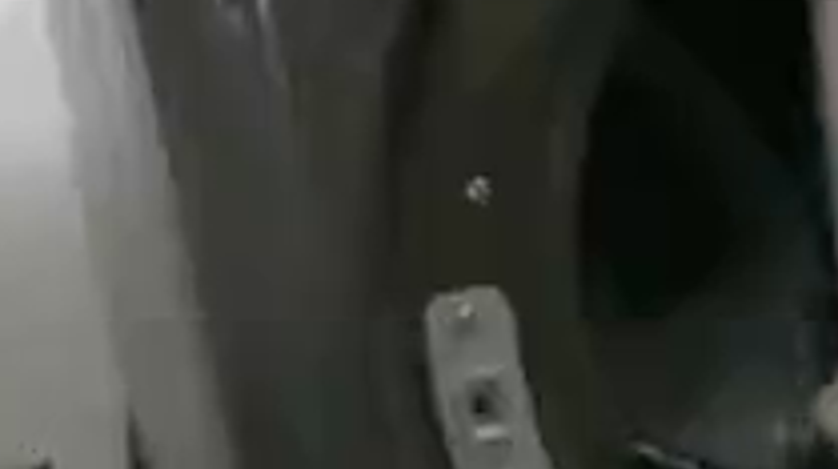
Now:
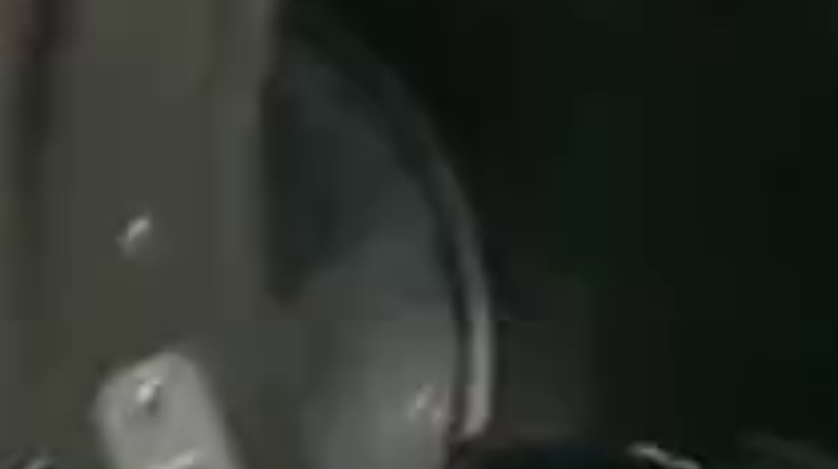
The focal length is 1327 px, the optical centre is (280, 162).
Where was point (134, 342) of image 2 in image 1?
[461, 275]
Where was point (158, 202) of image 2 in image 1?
[496, 162]
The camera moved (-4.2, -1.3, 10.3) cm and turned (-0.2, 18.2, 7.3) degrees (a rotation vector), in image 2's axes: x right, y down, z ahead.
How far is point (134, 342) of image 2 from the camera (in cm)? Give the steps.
Match in image 1: (461, 275)
Lens distortion: small
Without the rotation = (461, 275) rotated by (0.2, -18.2, -7.3) degrees = (50, 274)
Shift in x = 50 - 134 = -84 px
Pixels from centre = 50 - 280 = -230 px
Depth = (focal length * move right - pixels from centre * move ahead) / shift = (1327 * (-4.2) - (-230) * 10.3) / (-84) = (-5573.4 - (-2369)) / (-84) = -3204.4 / (-84) = 38.1 cm
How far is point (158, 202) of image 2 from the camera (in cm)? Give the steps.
Match in image 1: (496, 162)
Lens distortion: small
Without the rotation = (496, 162) rotated by (0.2, -18.2, -7.3) degrees = (70, 157)
Shift in x = 70 - 158 = -88 px
Pixels from centre = 70 - 280 = -210 px
Depth = (focal length * move right - pixels from centre * move ahead) / shift = (1327 * (-4.2) - (-210) * 10.3) / (-88) = (-5573.4 - (-2163)) / (-88) = -3410.4 / (-88) = 38.8 cm
